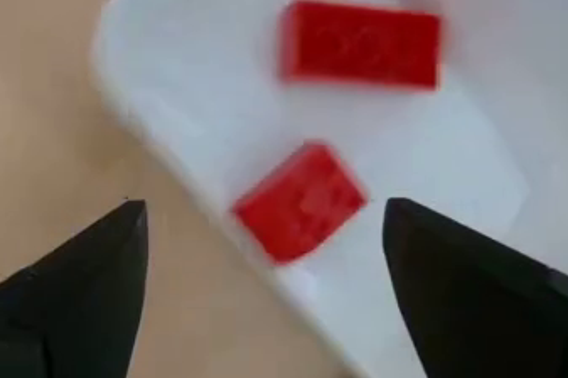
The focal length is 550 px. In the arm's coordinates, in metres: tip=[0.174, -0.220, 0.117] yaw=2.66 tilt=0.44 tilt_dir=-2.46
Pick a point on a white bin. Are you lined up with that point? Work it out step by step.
White bin: at (546, 110)
Where the gripper would land: (181, 185)
Gap right in the image ≈ 0.139 m
Gap up in the image ≈ 0.031 m
Image right, in the arm's axes = (cos(yaw), sin(yaw)) = (cos(2.66), sin(2.66)) = (-0.886, 0.463)
Image up, in the arm's axes = (-sin(yaw), cos(yaw)) = (-0.463, -0.886)
Move = gap right × image right + gap up × image up = 0.139 × (-0.886, 0.463) + 0.031 × (-0.463, -0.886) = (-0.138, 0.037) m
Target = tip + move = (0.174, -0.220) + (-0.138, 0.037) = (0.036, -0.183) m
Length of the move = √((-0.138)² + 0.037²) = 0.143 m
Lined up (within 0.02 m)? 0.143 ≥ 0.02, so no
